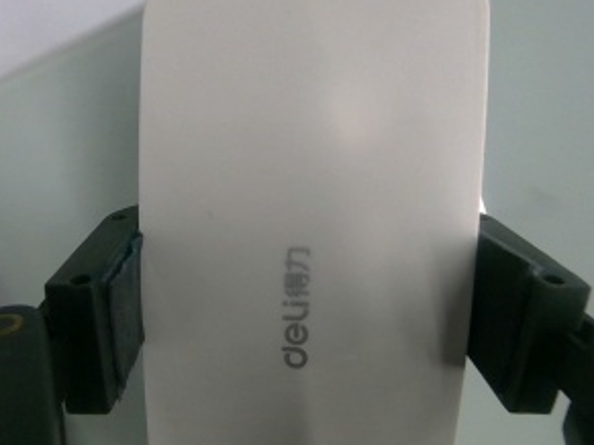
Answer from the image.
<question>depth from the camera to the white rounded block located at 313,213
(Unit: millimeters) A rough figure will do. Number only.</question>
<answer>84</answer>
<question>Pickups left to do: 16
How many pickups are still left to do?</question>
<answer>There are 16 pickups left to do.</answer>
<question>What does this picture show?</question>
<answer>It shows a pale rounded object with printed lettering between two black gripper fingers, above a plain light surface.</answer>
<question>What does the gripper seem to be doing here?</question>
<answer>Gripping a pale rounded object</answer>
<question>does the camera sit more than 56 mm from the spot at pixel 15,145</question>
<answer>yes</answer>
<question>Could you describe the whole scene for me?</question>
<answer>A pale, smooth, flat-looking object with rounded top corners fills the middle of the view, with grey lettering printed sideways on it. Black gripper fingers sit on its left and right sides. Behind it is a plain, light grey-green surface, with a paler area in the upper left corner.</answer>
